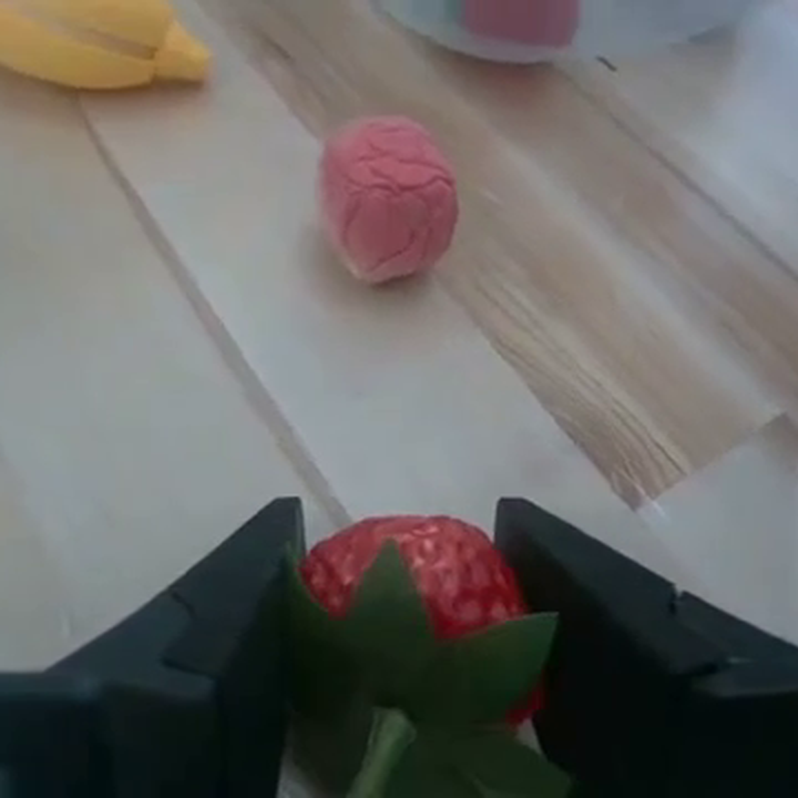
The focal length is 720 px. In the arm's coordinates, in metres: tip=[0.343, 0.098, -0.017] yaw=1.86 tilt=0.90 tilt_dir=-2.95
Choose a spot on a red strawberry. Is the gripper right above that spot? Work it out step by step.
Red strawberry: at (408, 581)
Where the gripper would land: (392, 542)
Gap right in the image ~ -0.006 m (measured in the arm's xy plane; from this camera angle, the point appears right of the landing spot)
Gap up in the image ~ -0.015 m
Image right, in the arm's axes = (cos(yaw), sin(yaw)) = (cos(1.86), sin(1.86)) = (-0.285, 0.958)
Image up, in the arm's axes = (-sin(yaw), cos(yaw)) = (-0.958, -0.285)
Move = gap right * image right + gap up * image up = -0.006 * (-0.285, 0.958) + (-0.015) * (-0.958, -0.285) = (0.016, -0.001) m
New position = tip + move = (0.343, 0.098) + (0.016, -0.001) = (0.359, 0.097) m
Distance to move = sqrt(0.016**2 + (-0.001)**2) = 0.016 m
Lined up (within 0.02 m)? 0.016 < 0.02, so yes
